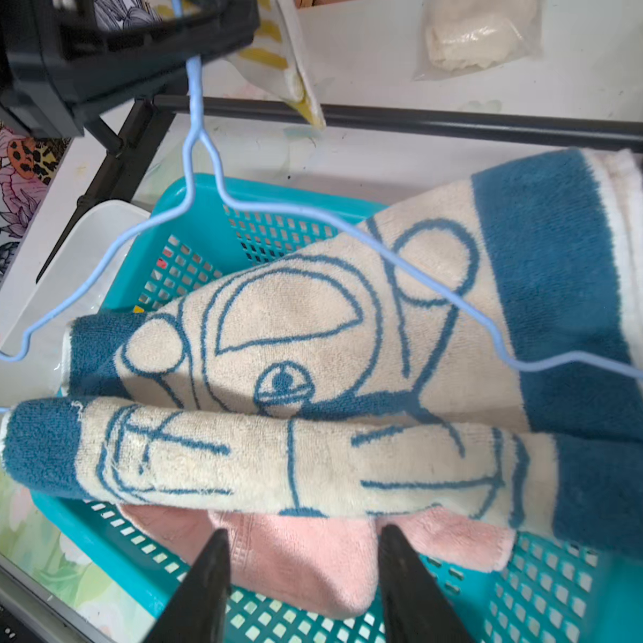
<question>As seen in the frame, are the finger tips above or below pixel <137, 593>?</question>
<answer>above</answer>
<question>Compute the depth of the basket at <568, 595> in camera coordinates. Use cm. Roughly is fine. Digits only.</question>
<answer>17</answer>
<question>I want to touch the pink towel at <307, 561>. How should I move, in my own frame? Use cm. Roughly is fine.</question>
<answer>right: 0, down: 14 and forward: 9</answer>
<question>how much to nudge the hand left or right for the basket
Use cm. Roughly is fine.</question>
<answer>right: 12</answer>
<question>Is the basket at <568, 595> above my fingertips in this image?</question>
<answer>no</answer>
